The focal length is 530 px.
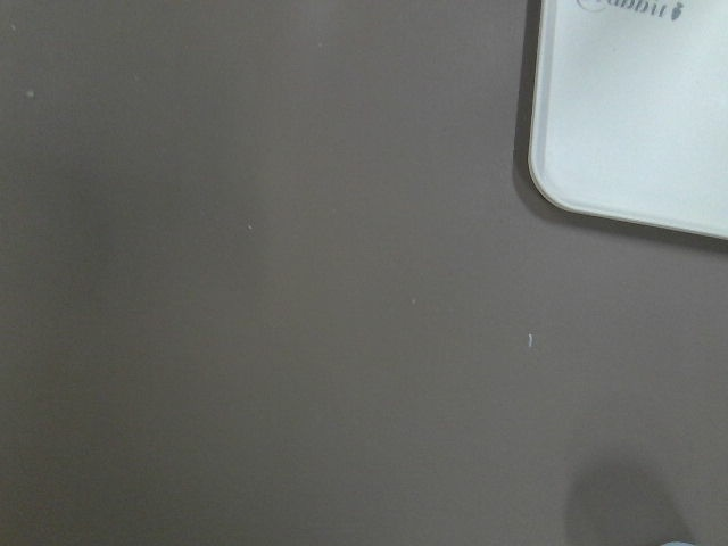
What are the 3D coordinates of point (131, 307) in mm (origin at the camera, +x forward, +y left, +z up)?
(356, 157, -21)

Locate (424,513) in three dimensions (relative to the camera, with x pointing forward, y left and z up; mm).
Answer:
(334, -38, -150)

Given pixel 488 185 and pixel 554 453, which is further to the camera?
pixel 488 185

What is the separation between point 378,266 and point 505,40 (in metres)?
0.20

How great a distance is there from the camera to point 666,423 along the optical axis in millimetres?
341

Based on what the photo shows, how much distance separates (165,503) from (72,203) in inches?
8.30

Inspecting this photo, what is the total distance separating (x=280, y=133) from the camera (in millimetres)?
380

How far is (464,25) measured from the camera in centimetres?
39.6

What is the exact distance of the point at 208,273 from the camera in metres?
0.36

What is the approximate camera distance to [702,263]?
360 mm

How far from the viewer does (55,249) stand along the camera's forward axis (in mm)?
361

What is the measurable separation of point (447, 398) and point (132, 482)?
0.690 feet

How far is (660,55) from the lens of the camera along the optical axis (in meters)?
0.38

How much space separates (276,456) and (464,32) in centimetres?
33.1

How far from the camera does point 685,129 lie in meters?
0.38

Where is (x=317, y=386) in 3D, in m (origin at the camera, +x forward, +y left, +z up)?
(0.349, 0.031, -0.073)

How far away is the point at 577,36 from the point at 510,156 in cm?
10.5

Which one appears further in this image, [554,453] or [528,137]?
[528,137]

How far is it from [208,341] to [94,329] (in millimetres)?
77

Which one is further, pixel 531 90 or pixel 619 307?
pixel 531 90

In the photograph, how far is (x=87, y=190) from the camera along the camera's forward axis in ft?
1.20
